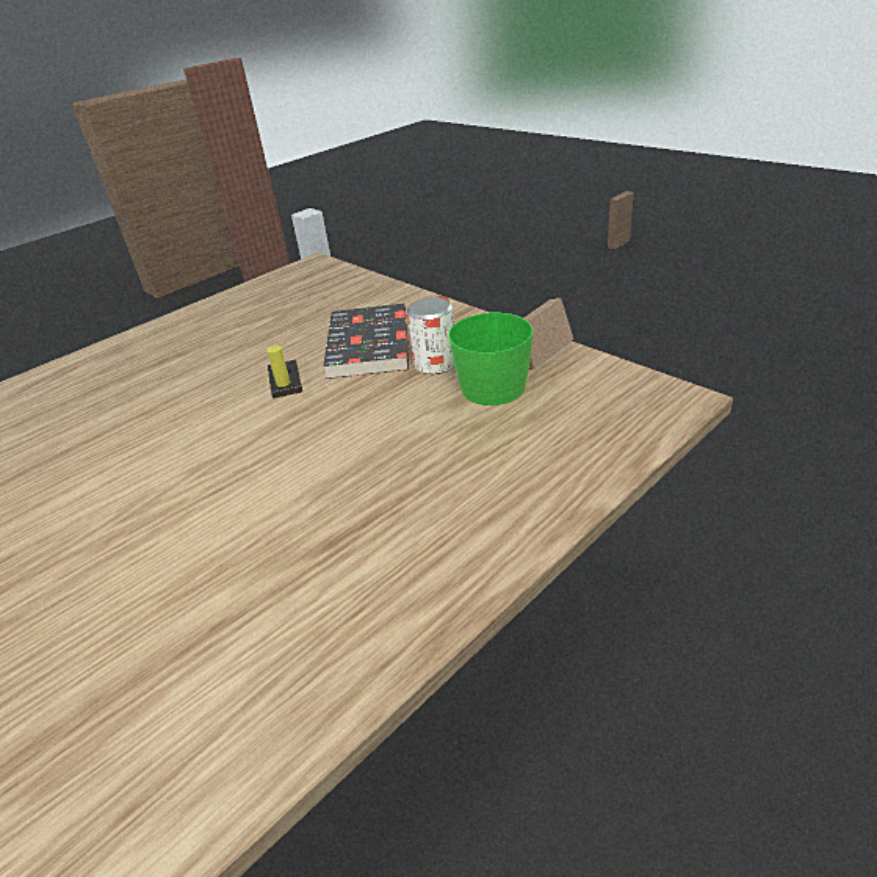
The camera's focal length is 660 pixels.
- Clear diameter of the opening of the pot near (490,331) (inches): 4.9 in
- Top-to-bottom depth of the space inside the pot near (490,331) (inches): 3.8 in
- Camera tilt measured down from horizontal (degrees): 37°
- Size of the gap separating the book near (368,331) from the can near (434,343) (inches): 0.4 in
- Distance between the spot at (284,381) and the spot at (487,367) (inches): 13.9 in
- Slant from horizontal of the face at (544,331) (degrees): 69°
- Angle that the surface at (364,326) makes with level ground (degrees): 0°
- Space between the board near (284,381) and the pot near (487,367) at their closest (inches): 10.3 in
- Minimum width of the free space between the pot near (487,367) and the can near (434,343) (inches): 1.1 in
